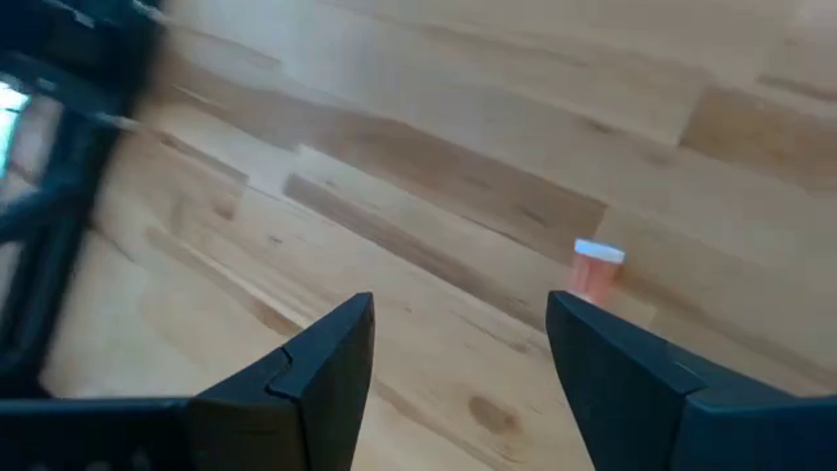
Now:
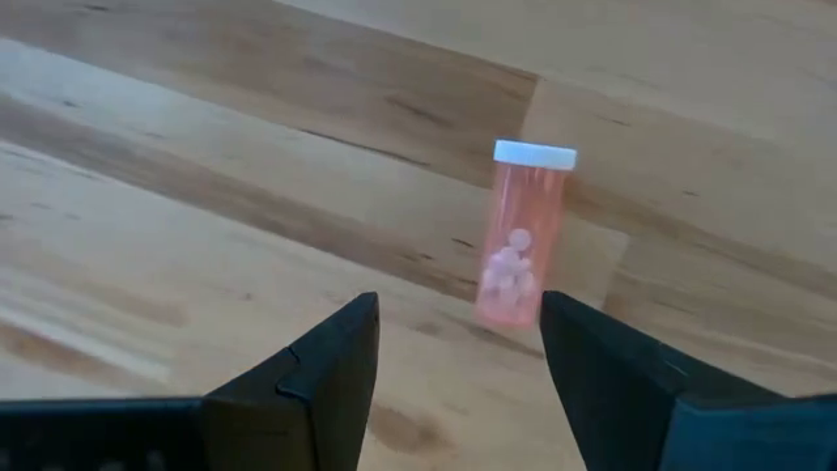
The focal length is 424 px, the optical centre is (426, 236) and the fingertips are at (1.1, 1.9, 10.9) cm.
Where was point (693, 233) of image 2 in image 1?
[701, 314]
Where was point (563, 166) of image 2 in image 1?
[615, 261]
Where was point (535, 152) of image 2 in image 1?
[599, 250]
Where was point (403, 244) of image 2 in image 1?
[507, 291]
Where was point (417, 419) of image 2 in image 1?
[503, 408]
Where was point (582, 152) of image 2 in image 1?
[629, 253]
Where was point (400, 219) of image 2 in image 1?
[510, 276]
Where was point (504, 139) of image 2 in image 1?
[581, 239]
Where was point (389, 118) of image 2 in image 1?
[512, 216]
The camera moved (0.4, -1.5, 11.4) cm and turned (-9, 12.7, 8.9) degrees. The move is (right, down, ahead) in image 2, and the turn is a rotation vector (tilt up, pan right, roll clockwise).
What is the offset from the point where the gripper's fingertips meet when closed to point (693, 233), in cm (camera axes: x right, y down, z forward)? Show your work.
Same point in image 1: (701, 314)
Lens distortion: small
Without the rotation = (701, 314) rotated by (9, -12.7, -8.9) degrees = (584, 210)
Disparity in x = 584 - 693 = -109 px
Pixels from centre = 584 - 426 = 158 px
Depth = (focal length · move right - pixels from centre · move ahead) / disparity = (424 · 0.4 - 158 · 11.4) / (-109) = (169.6 - 1801.2) / (-109) = -1631.6 / (-109) = 15.0 cm
Right of the camera = (x - centre x) · depth / focal length = (693 - 426) · 15.0 / 424 = 9.4 cm
Down from the camera = (y - centre y) · depth / focal length = (233 - 236) · 15.0 / 424 = -0.1 cm
From the fingertips = (right, down, depth) - fingertips = (9.4, -0.1, 15.0) - (1.1, 1.9, 10.9) = (8.3, -2.0, 4.1) cm
Between the fingers? no
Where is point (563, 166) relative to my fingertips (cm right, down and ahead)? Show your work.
Same point in image 1: (615, 261)
Lens distortion: small
Without the rotation = (615, 261) rotated by (9, -12.7, -8.9) degrees = (509, 174)
Disparity in x = 509 - 563 = -54 px
Pixels from centre = 509 - 426 = 83 px
Depth = (focal length · move right - pixels from centre · move ahead) / disparity = (424 · 0.4 - 83 · 11.4) / (-54) = (169.6 - 946.2) / (-54) = -776.6 / (-54) = 14.4 cm
Right of the camera = (x - centre x) · depth / focal length = (563 - 426) · 14.4 / 424 = 4.7 cm
Down from the camera = (y - centre y) · depth / focal length = (166 - 236) · 14.4 / 424 = -2.4 cm
From the fingertips = (right, down, depth) - fingertips = (4.7, -2.4, 14.4) - (1.1, 1.9, 10.9) = (3.6, -4.3, 3.5) cm
Between the fingers? no
